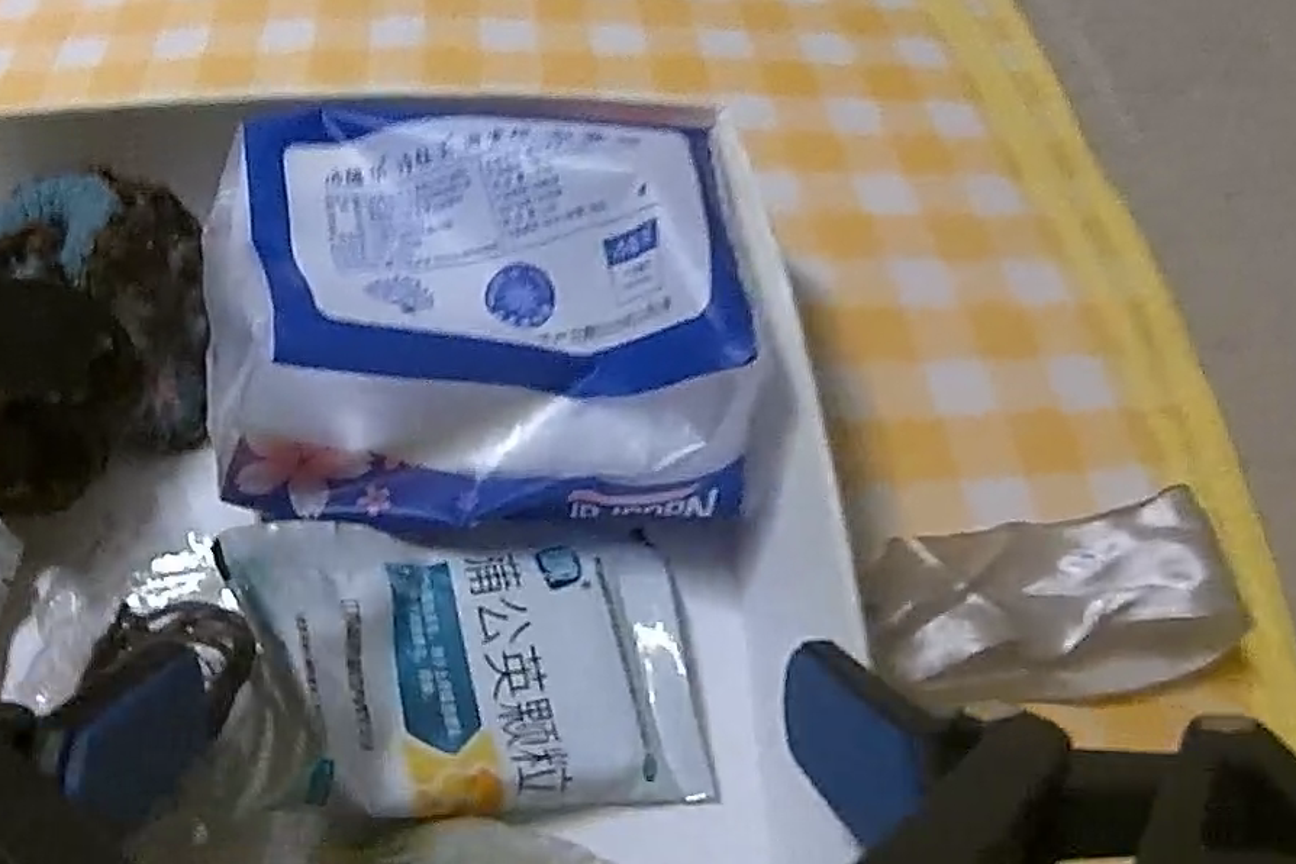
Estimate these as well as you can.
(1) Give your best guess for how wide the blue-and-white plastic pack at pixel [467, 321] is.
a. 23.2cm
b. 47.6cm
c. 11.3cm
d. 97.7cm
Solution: c. 11.3cm
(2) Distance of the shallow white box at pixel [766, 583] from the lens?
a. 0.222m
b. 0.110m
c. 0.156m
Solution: a. 0.222m
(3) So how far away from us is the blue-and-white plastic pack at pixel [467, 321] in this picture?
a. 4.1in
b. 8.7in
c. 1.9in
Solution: b. 8.7in
